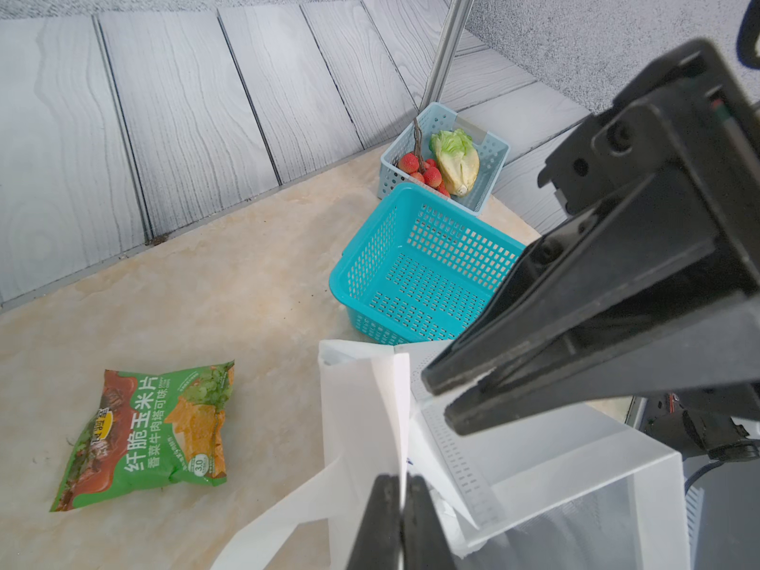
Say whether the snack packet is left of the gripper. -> yes
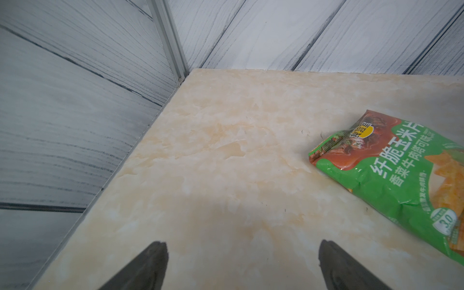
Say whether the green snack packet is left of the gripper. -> no
